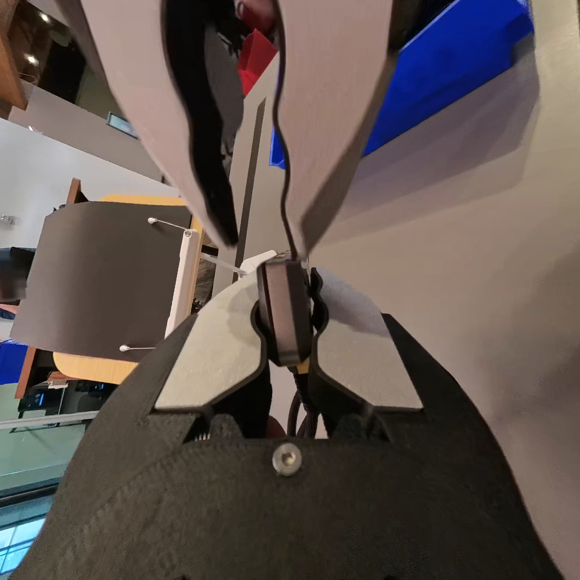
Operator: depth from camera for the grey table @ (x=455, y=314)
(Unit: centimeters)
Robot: 24.3cm
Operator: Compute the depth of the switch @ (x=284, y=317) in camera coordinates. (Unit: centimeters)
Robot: 8.6cm
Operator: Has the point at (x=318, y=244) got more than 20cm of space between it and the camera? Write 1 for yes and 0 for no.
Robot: 1
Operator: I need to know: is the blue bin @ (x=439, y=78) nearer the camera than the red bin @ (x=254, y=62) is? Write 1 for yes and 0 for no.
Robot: 1
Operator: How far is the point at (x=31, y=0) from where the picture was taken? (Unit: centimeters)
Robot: 459.6cm
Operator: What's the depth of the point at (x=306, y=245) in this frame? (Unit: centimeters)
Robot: 8.2cm
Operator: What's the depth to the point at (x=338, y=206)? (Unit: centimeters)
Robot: 7.5cm
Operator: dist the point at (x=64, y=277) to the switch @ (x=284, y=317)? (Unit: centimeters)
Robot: 57.5cm
